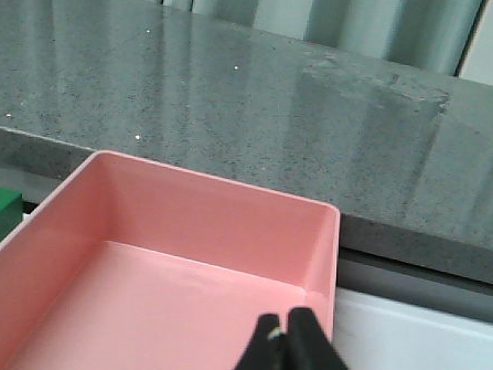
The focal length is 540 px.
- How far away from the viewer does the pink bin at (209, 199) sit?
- From the viewpoint of this photo, the pink bin at (209, 199) is 52.8 centimetres away.
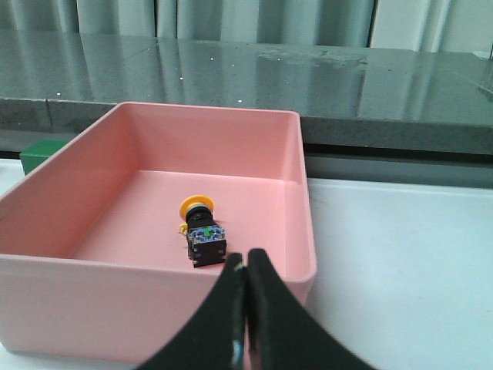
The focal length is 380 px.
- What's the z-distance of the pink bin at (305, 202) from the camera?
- Along the camera's viewing axis, the pink bin at (305, 202) is 29.1 centimetres out.
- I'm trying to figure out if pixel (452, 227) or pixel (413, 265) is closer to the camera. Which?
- Pixel (452, 227) and pixel (413, 265) differ in depth, and the closer of them is pixel (413, 265).
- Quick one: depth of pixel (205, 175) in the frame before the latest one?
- From the lens, pixel (205, 175) in the frame before the latest one is about 51.9 centimetres away.
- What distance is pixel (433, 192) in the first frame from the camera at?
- In camera coordinates, pixel (433, 192) in the first frame has a depth of 60.0 centimetres.
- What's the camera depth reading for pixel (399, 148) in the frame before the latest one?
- Pixel (399, 148) in the frame before the latest one appears at a camera distance of 69.9 centimetres.
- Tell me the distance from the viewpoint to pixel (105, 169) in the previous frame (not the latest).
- Pixel (105, 169) in the previous frame (not the latest) sits 53.3 centimetres from the camera.
